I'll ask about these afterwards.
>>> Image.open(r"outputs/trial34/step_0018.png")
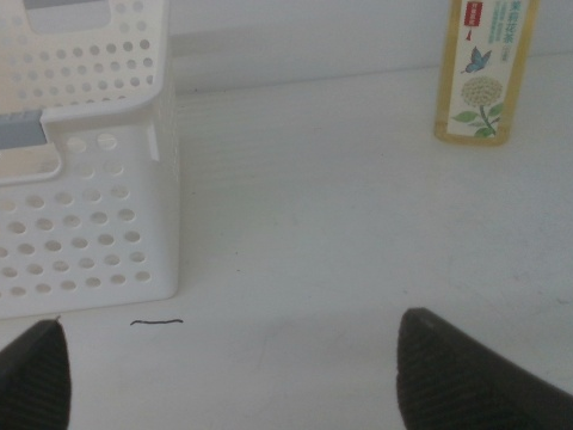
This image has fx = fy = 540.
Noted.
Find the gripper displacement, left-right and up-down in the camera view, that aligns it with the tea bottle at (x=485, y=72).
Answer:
You'd go 19.8 centimeters right and 2.7 centimeters up.
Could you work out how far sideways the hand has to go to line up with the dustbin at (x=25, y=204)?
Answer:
Maybe 10.1 centimeters left.
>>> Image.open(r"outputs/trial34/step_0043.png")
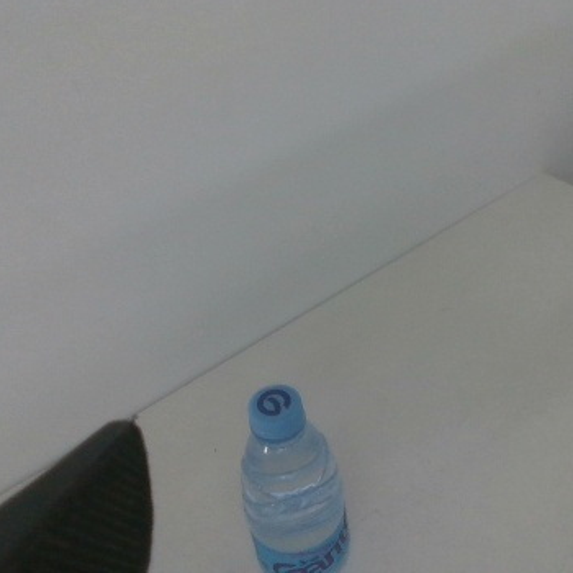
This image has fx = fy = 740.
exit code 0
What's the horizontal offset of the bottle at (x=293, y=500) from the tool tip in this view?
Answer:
3.6 centimeters left or so.
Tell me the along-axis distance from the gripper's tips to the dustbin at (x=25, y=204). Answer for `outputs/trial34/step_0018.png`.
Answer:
Roughly 15.9 centimeters ahead of the tips.
